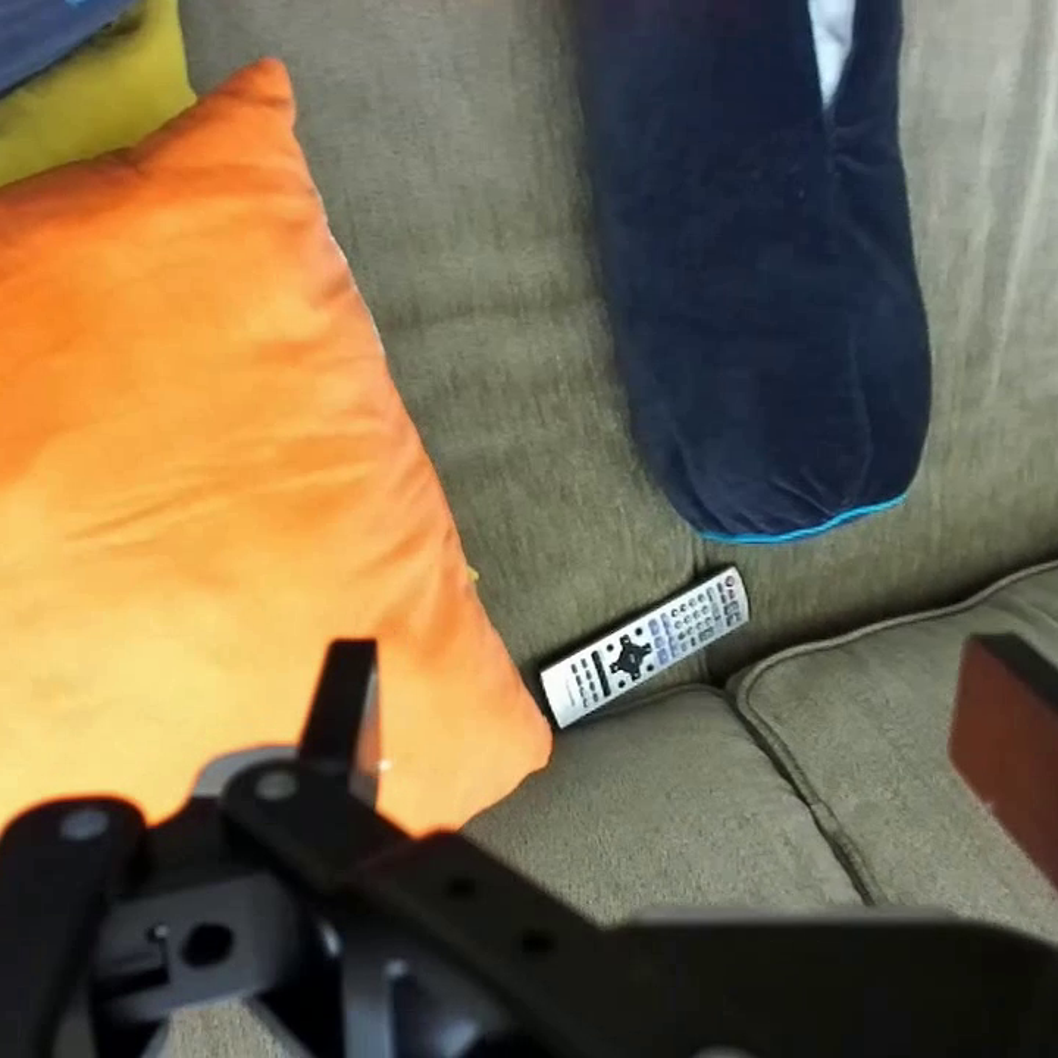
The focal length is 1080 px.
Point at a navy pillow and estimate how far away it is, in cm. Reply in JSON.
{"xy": [767, 321], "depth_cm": 66.0}
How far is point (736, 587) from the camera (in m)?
0.916
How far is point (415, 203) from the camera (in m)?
0.689
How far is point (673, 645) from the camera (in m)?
0.907
